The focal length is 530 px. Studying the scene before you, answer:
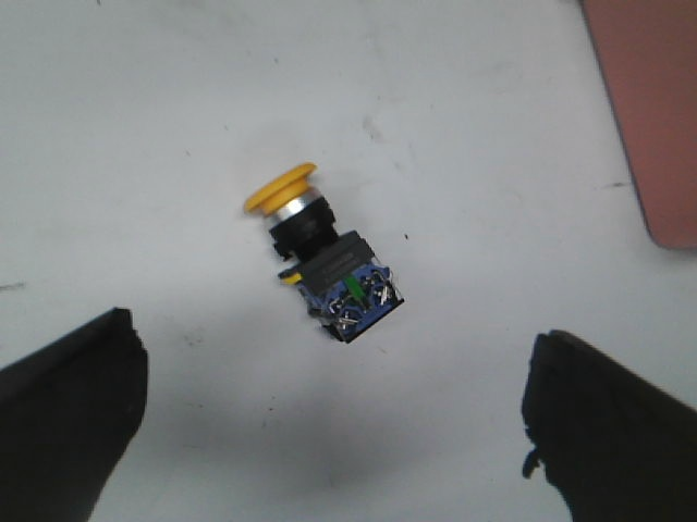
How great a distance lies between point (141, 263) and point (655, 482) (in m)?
0.211

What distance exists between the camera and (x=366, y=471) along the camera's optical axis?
24.3 cm

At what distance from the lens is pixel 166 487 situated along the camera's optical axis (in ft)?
0.731

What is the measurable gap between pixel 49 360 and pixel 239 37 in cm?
22.4

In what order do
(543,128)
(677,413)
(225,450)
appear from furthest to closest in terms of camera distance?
(543,128) > (225,450) > (677,413)

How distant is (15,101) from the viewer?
23.4 centimetres

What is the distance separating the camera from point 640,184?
0.980 ft

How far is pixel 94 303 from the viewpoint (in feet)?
0.744

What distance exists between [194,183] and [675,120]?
0.241 metres

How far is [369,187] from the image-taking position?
0.266 m

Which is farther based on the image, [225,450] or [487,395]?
[487,395]

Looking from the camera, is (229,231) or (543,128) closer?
(229,231)

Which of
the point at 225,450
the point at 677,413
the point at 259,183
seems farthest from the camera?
the point at 259,183

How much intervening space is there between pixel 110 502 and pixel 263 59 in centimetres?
20.8

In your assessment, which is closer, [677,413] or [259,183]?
[677,413]

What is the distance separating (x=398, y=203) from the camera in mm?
268

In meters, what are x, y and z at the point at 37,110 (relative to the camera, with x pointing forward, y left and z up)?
(0.236, 0.136, 0.055)

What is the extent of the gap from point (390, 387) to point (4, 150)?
0.199 meters

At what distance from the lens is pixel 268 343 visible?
242mm

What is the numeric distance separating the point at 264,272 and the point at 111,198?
0.074m

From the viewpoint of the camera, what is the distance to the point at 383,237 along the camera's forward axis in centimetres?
26.4

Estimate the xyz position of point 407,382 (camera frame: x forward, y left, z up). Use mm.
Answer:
(254, -28, -69)

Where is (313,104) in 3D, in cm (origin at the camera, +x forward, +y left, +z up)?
(26.7, 1.8, 6.6)
